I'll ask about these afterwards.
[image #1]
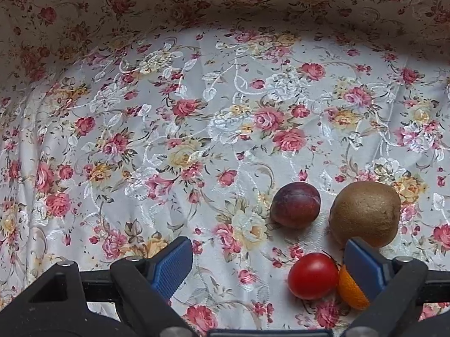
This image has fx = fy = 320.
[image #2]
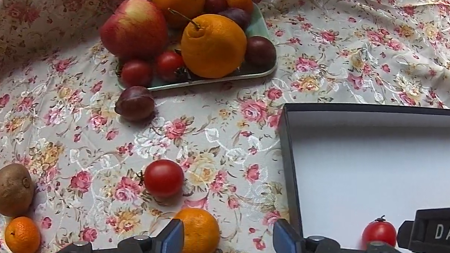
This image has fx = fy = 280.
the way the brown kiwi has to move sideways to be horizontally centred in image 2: right.
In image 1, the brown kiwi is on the right.
